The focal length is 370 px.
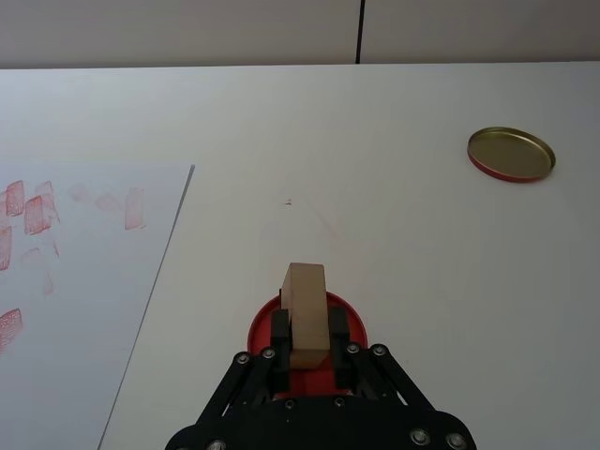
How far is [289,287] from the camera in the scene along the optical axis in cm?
17.7

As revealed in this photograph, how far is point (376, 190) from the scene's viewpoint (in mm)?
280

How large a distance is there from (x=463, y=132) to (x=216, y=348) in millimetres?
263

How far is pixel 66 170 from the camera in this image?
30.3 cm

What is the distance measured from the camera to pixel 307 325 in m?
0.165

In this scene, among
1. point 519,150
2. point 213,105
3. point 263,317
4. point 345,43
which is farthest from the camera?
point 345,43

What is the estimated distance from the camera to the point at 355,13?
1.189ft

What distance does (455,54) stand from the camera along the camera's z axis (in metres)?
0.390

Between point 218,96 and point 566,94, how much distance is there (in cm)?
33.0

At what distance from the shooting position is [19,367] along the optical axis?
0.673ft

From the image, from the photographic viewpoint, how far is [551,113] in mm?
327

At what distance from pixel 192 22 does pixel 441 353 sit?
0.378 meters

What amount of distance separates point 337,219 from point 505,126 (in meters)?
0.182

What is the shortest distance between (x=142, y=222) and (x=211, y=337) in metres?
0.105

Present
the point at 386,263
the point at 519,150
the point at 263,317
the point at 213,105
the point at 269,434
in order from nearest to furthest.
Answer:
1. the point at 269,434
2. the point at 263,317
3. the point at 386,263
4. the point at 519,150
5. the point at 213,105

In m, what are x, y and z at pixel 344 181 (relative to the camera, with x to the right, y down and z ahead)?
(0.035, -0.034, 0.287)

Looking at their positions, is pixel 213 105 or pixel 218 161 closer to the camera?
pixel 218 161

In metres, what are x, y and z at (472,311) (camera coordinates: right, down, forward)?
(0.103, 0.051, 0.218)

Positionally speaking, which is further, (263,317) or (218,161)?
(218,161)

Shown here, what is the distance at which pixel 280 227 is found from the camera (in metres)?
0.263

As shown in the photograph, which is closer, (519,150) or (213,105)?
(519,150)

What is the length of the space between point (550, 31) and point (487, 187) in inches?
8.63

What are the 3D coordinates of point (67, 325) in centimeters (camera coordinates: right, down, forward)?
(-13.9, 6.0, 22.0)
